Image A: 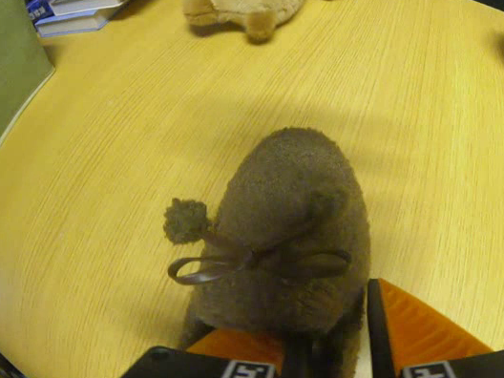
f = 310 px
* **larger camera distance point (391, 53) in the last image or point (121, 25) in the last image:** point (121, 25) in the last image
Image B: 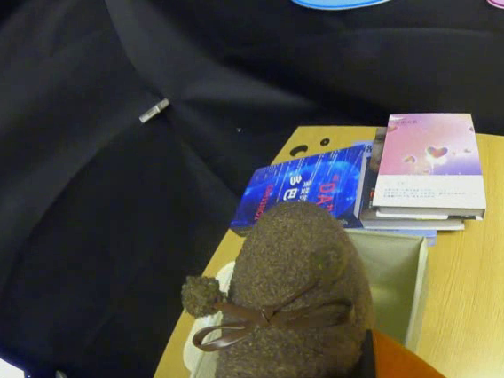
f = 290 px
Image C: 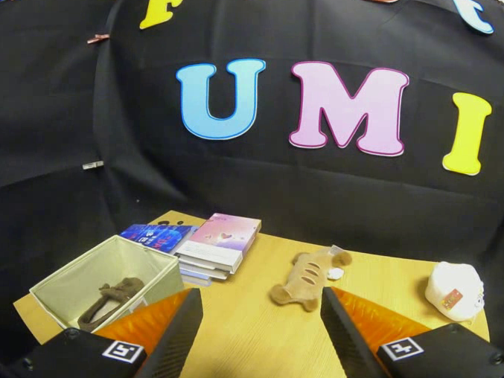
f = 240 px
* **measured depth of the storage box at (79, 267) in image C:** 39.4cm
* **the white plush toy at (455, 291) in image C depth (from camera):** 32.6cm
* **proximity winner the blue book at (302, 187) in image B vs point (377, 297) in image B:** point (377, 297) in image B
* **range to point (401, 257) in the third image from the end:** 19.0cm
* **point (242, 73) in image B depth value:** 77.3cm
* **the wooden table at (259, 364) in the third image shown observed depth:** 34.3cm
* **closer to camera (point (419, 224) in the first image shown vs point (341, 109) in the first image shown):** point (419, 224) in the first image shown
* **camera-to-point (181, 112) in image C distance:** 84.6cm
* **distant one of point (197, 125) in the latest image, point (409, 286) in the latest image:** point (197, 125) in the latest image
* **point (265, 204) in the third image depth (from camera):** 85.6cm
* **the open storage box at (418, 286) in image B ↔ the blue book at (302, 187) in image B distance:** 33.3cm
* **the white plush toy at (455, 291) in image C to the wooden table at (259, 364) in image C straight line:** 42.9cm
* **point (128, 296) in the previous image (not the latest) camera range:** 83.2cm
